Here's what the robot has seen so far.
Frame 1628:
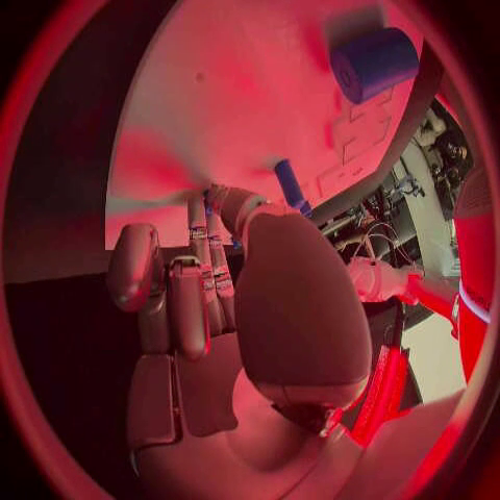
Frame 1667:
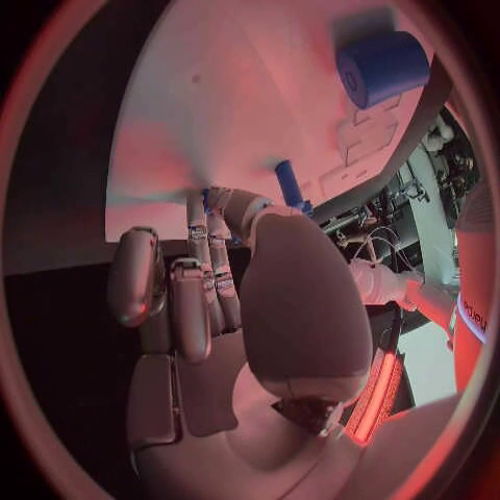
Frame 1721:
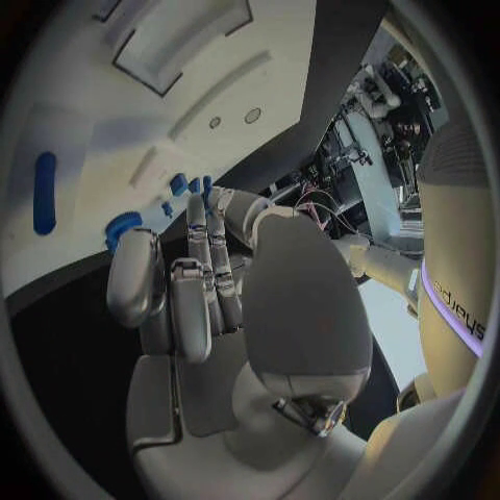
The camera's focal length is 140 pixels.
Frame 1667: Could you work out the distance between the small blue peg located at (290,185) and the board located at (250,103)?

Around 6.5 centimetres

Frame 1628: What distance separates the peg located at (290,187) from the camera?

Around 11.6 centimetres

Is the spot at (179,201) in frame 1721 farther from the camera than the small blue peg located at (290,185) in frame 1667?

Yes

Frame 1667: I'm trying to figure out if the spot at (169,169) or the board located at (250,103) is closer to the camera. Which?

The board located at (250,103)

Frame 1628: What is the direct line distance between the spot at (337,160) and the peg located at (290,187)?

Around 11.7 centimetres

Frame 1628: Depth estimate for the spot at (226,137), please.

Around 8.8 centimetres

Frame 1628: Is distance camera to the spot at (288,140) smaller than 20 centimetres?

Yes

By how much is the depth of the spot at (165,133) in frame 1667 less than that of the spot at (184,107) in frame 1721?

2.6 centimetres

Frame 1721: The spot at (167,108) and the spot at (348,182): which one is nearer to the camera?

The spot at (167,108)

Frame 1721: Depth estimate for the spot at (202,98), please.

Around 9.2 centimetres

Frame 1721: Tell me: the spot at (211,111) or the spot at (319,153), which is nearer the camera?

The spot at (211,111)

